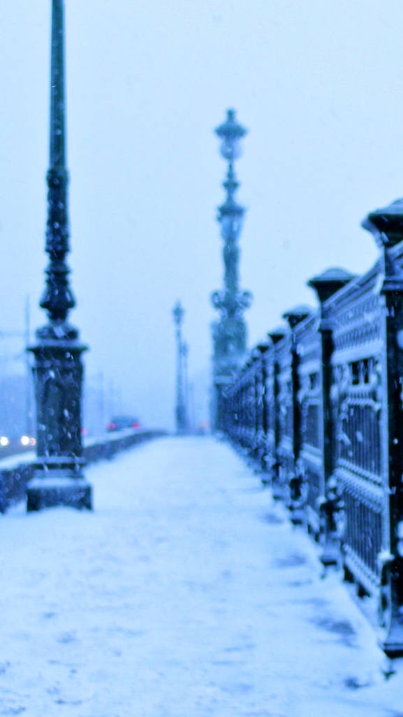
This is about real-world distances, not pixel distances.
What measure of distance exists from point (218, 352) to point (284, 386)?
4376 cm

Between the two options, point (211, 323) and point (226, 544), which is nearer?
point (226, 544)

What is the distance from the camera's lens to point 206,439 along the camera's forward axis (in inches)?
1695

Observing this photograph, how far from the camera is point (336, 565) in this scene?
6.79 m

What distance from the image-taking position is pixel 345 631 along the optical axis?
206 inches

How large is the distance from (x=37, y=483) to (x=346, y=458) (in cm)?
569

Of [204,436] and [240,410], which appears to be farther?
[204,436]

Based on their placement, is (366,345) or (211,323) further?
(211,323)

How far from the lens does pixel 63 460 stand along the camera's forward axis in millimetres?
11389

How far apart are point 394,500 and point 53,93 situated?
8557 millimetres

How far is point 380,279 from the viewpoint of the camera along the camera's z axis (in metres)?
4.35

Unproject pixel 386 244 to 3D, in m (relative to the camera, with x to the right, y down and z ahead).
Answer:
(0.82, -0.50, 4.37)

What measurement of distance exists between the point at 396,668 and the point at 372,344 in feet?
5.18

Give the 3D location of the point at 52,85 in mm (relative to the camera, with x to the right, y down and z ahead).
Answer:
(-1732, -3178, 11652)

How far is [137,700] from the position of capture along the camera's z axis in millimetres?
4038

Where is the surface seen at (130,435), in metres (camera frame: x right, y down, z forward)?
(-2.20, 2.37, 30.85)

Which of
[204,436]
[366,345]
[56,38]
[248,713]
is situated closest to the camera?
[248,713]

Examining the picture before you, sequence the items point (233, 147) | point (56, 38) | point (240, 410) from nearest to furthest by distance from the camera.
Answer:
point (56, 38), point (240, 410), point (233, 147)

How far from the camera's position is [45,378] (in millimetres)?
11525

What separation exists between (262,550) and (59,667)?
12.5ft

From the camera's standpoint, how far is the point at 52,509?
11185 mm

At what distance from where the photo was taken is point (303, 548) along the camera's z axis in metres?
8.35

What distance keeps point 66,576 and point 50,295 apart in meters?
5.31
